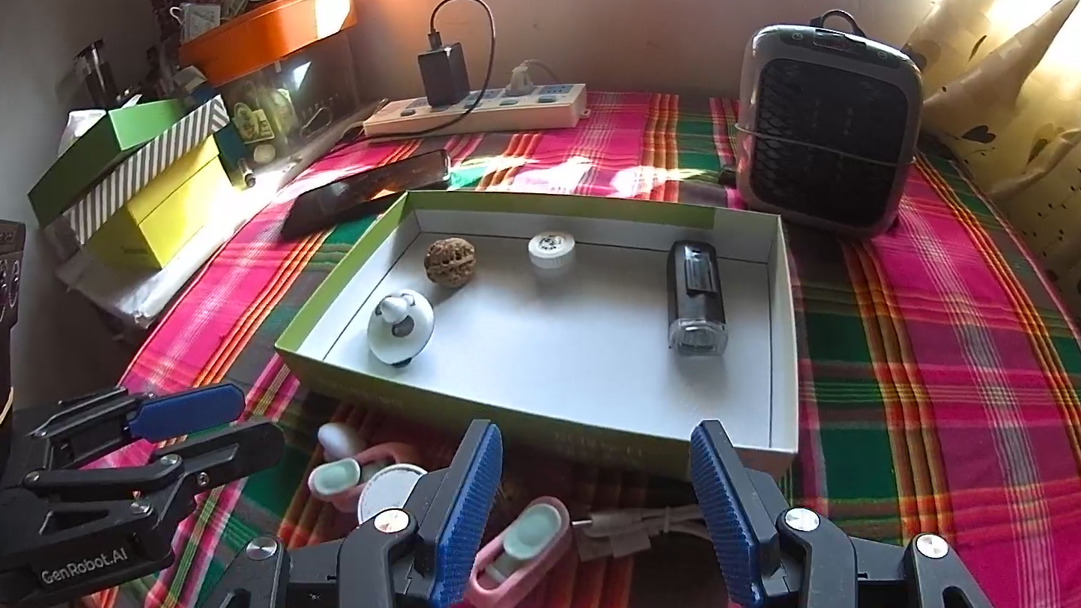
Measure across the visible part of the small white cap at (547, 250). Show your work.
Real size ≈ 2.6 cm
Endpoints: (528, 250), (574, 250)
Apparent size = 574 − 528 = 46 px
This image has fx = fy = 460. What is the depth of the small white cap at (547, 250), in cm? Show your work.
Distance = focal length × real size / apparent size = 460 × 2.6 / 46 = 26.0 cm
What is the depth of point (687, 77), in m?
0.502
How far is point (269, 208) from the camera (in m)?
0.386
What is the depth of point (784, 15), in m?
0.413
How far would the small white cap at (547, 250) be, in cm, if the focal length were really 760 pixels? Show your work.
Distance = focal length × real size / apparent size = 760 × 2.6 / 46 = 43.0 cm
